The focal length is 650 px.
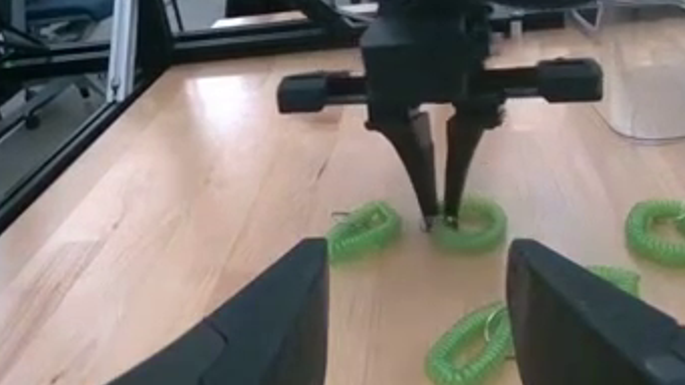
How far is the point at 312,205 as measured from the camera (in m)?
0.45

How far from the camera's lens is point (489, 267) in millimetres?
366

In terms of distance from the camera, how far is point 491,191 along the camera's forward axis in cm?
43.8

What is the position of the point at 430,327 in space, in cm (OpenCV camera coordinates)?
(4.5, 6.8, 33.0)

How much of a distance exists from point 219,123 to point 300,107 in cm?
24.6

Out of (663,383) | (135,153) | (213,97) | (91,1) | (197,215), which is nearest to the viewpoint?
(663,383)

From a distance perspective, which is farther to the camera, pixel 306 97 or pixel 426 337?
pixel 306 97

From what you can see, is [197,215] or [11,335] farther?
[197,215]

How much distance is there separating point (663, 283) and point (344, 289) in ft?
0.55

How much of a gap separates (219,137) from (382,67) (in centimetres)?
27.9

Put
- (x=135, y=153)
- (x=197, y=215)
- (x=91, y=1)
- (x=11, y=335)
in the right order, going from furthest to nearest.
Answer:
(x=91, y=1) → (x=135, y=153) → (x=197, y=215) → (x=11, y=335)

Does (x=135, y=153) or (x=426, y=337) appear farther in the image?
(x=135, y=153)

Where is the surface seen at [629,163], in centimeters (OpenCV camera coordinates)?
(19.8, -2.0, 44.3)

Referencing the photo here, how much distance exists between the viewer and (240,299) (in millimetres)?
83

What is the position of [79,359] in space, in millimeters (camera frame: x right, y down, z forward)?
(-138, 88, 347)

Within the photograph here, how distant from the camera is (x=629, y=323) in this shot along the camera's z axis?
0.07m

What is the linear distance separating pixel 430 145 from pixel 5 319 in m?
0.27

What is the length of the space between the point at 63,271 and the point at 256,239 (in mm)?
126

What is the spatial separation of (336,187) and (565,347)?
394mm

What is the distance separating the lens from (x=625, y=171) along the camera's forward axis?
17.16 inches

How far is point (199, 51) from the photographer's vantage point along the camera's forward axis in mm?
793

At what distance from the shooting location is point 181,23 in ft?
2.68

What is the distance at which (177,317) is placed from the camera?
1.199 ft
